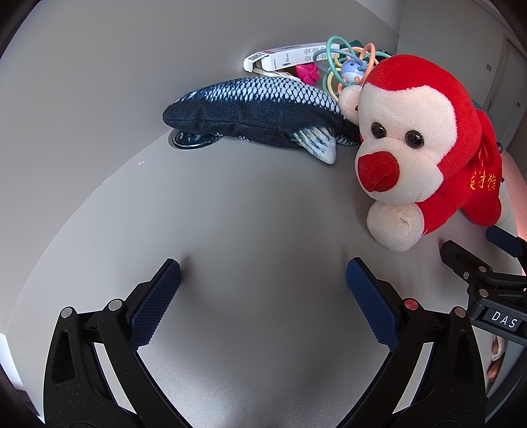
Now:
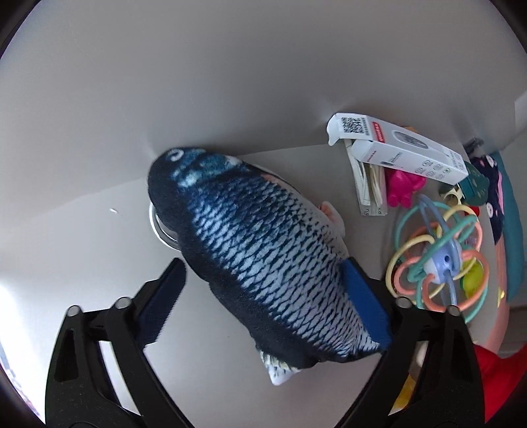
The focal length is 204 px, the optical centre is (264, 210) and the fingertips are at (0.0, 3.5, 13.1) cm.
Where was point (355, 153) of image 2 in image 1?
[266, 68]
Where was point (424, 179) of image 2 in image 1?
[315, 63]
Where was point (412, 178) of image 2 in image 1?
[308, 65]
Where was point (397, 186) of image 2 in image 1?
[304, 73]
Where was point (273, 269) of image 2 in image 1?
[258, 86]
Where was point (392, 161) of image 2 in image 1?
[288, 61]
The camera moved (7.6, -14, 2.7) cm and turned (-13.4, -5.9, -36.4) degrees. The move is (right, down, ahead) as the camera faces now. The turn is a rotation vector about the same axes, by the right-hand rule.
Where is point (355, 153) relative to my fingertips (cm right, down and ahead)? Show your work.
Same point in image 1: (266, 68)
Lens distortion: too large to triangulate
Depth by eye ≈ 13.9 cm
Right of the camera ≈ 6.9 cm
Down from the camera ≈ -4.3 cm
Offset = (right, down, depth) - fingertips = (6.9, -4.3, 13.9) - (0.0, 3.5, 13.1) = (6.9, -7.8, 0.8) cm
Between the fingers? no
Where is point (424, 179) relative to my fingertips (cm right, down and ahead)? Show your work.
Same point in image 1: (315, 63)
Lens distortion: too large to triangulate
Depth by eye ≈ 14.4 cm
Right of the camera ≈ 14.7 cm
Down from the camera ≈ -2.8 cm
Offset = (right, down, depth) - fingertips = (14.7, -2.8, 14.4) - (0.0, 3.5, 13.1) = (14.7, -6.3, 1.3) cm
Between the fingers? no
